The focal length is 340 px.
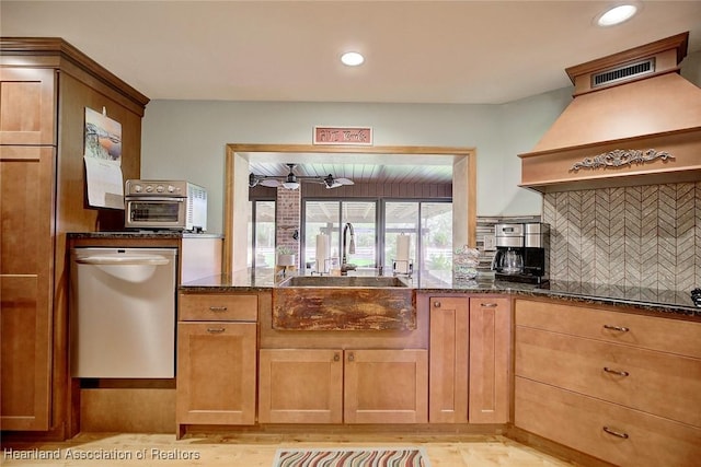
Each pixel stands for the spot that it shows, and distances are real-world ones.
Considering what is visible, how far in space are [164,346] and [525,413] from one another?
2.10 m

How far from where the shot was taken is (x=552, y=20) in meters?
1.68

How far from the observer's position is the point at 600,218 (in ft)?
7.36

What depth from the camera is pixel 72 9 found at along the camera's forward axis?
5.41 feet

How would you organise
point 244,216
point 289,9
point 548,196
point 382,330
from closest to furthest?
point 289,9
point 382,330
point 548,196
point 244,216

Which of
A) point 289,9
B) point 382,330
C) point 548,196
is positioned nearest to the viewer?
point 289,9

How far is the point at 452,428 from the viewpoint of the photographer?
202 cm

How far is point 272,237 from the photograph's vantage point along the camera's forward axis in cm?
651

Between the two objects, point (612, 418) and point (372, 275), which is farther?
point (372, 275)

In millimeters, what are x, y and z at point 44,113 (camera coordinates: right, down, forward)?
(-1678, -660, 1869)

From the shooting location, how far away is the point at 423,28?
175 cm

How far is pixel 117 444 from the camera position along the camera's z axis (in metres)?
1.95

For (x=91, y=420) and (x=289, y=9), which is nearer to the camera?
(x=289, y=9)

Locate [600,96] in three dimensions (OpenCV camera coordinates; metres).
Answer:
(1.45, -0.80, 1.98)

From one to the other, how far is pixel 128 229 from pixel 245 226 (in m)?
0.91

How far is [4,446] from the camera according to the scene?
1.89 metres

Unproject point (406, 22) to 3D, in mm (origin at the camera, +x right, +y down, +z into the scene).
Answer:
(281, -1055, 1701)

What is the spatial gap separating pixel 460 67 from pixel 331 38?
845mm

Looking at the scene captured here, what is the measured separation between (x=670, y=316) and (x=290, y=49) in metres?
2.30

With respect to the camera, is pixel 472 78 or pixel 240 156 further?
pixel 240 156

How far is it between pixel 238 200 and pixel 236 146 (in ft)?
1.42

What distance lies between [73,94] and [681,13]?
3222 mm

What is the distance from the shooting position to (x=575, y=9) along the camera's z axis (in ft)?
5.25
